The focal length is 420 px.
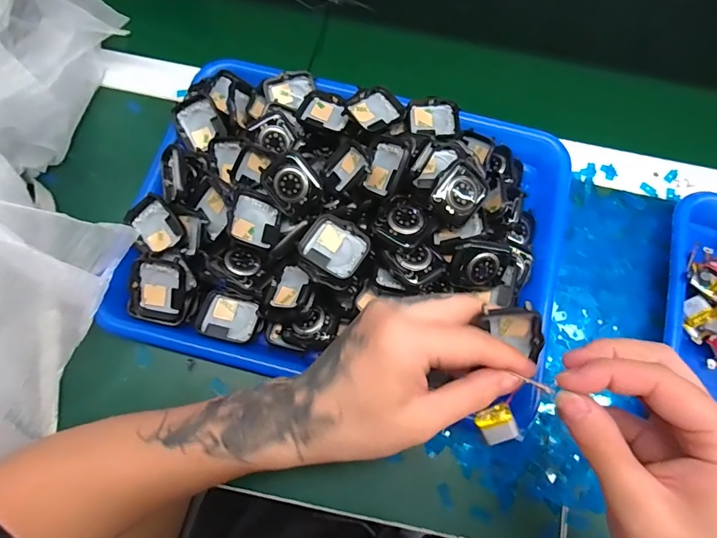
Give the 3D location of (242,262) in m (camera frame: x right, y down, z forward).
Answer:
(-0.081, -0.005, 0.304)

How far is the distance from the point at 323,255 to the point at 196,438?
13.2cm

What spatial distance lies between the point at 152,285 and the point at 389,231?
17.8cm

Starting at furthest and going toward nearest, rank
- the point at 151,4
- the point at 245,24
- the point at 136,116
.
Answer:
the point at 245,24 → the point at 151,4 → the point at 136,116

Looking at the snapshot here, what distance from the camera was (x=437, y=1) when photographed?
0.94 metres

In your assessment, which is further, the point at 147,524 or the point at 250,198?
the point at 147,524

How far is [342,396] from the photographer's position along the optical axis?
0.668ft

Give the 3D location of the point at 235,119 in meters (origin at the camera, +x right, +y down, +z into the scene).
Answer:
(-0.096, -0.119, 0.340)

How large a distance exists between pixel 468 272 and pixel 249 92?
235 millimetres

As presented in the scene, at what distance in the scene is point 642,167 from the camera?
1.206 feet

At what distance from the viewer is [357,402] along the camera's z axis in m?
0.20

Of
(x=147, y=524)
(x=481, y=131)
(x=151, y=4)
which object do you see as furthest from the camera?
(x=147, y=524)

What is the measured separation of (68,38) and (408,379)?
394 mm

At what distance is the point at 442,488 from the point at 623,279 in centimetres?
22.6

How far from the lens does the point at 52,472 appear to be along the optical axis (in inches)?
9.82

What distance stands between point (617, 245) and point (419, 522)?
0.28m

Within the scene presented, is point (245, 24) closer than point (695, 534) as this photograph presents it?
No

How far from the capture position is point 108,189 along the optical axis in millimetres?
392

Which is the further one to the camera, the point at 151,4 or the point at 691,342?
the point at 151,4

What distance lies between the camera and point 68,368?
32.1 centimetres

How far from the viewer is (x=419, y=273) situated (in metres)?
0.28

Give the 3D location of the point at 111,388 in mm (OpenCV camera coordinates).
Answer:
(-185, 89, 328)

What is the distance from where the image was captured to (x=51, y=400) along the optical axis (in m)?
0.32
